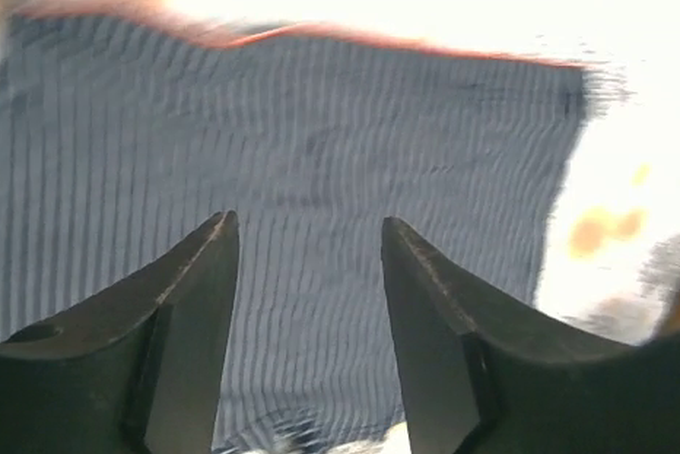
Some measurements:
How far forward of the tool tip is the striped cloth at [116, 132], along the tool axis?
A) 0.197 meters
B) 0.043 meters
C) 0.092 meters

C

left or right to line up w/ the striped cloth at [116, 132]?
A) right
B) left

B

